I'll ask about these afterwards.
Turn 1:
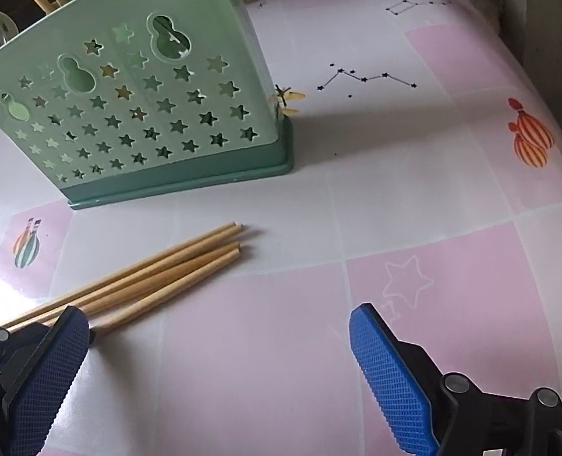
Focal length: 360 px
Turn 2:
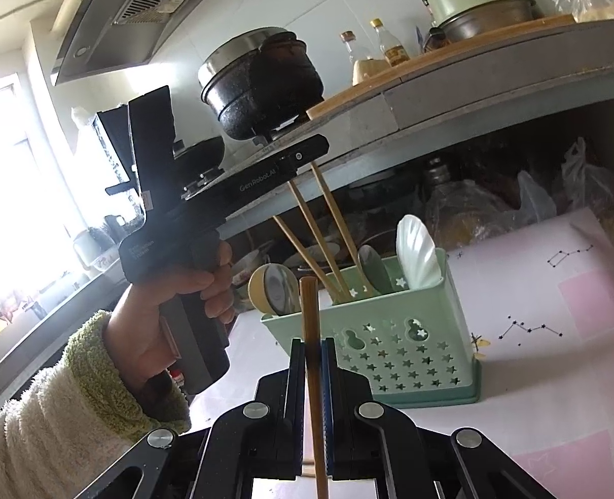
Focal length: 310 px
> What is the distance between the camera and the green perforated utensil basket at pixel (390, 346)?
247mm
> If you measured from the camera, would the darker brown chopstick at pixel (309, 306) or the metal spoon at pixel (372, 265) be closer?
the darker brown chopstick
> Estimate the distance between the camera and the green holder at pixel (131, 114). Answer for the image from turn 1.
182mm
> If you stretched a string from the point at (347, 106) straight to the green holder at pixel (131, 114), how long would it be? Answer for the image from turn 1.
143mm
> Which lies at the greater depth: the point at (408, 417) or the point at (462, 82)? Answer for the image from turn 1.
the point at (462, 82)
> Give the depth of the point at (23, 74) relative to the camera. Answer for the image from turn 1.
148mm
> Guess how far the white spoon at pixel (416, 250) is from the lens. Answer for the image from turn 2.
224mm
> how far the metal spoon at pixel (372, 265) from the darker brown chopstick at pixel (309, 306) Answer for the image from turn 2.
153mm
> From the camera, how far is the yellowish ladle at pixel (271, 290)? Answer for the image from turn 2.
328mm
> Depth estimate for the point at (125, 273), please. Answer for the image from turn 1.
196mm
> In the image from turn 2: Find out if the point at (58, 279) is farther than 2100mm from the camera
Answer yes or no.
no
